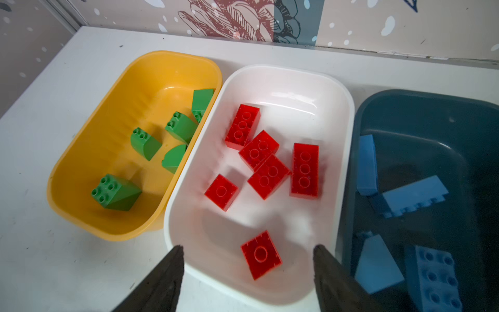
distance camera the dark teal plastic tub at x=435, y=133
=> Approximately 22.3 centimetres.
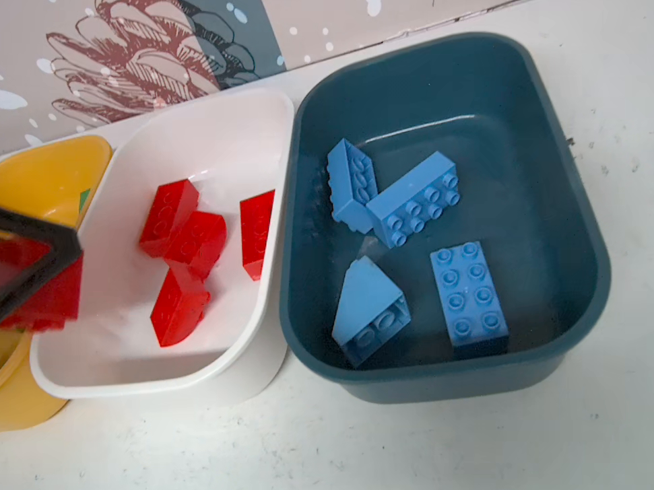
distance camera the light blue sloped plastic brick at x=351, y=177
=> Approximately 33.3 centimetres.
